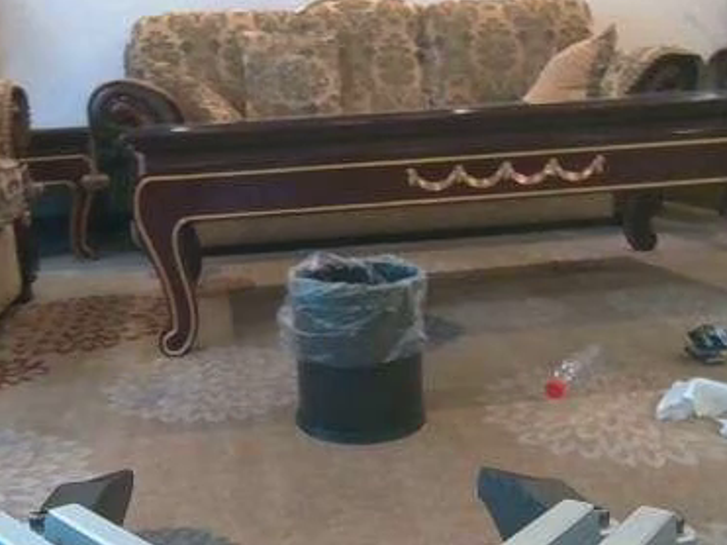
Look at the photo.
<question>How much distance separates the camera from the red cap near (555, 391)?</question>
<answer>1.41m</answer>
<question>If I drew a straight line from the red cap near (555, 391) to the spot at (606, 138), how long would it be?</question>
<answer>0.71m</answer>
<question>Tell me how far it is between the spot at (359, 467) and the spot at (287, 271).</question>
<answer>1.44m</answer>
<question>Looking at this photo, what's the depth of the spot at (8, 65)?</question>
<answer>3.44m</answer>
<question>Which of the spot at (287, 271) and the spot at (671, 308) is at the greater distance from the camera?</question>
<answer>The spot at (287, 271)</answer>
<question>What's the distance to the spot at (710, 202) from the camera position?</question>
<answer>3.49m</answer>
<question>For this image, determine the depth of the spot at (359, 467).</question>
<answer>1.19m</answer>
